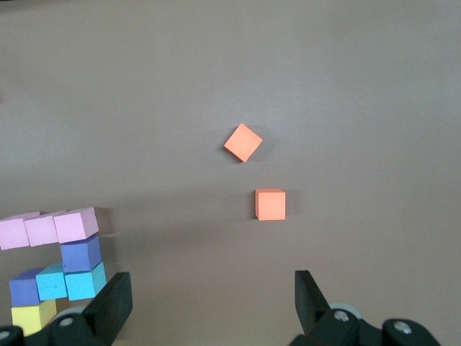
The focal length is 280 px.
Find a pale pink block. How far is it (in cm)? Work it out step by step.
Pixel: (75, 225)
Edges: (73, 211), (79, 239)
Apparent size = sqrt((79 - 73)^2 + (239 - 211)^2) = 29 px
Actual size: about 6.3 cm
Depth = focal length * actual size / apparent size = 280 * 6.3 / 29 = 60.8 cm
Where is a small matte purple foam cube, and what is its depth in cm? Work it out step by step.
Pixel: (82, 256)
Edges: (79, 241), (83, 271)
Apparent size = sqrt((83 - 79)^2 + (271 - 241)^2) = 30 px
Actual size: about 6.8 cm
Depth = focal length * actual size / apparent size = 280 * 6.8 / 30 = 63.5 cm
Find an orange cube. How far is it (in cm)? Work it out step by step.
Pixel: (243, 140)
Edges: (234, 154), (252, 131)
Apparent size = sqrt((252 - 234)^2 + (154 - 131)^2) = 29 px
Actual size: about 6.2 cm
Depth = focal length * actual size / apparent size = 280 * 6.2 / 29 = 59.9 cm
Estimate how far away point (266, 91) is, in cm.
65.1
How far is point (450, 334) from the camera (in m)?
0.72
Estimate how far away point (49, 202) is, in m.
0.66
